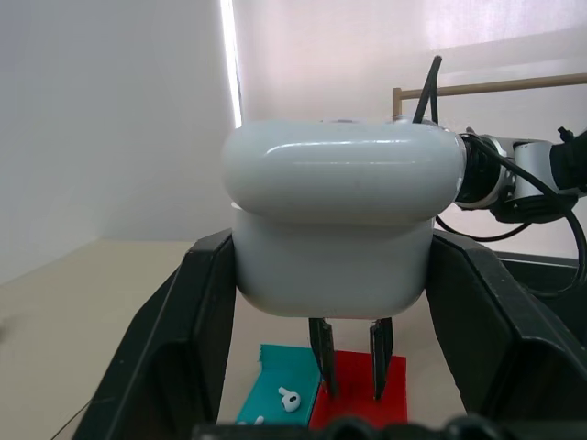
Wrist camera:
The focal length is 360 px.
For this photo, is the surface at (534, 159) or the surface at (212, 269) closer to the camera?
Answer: the surface at (212, 269)
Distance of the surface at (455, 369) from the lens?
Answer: 7.8 cm
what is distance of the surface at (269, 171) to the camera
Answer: 7.3 cm
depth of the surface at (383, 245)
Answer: 8.5 cm
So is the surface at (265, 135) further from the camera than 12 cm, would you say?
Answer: no
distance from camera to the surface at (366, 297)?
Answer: 9.1 cm
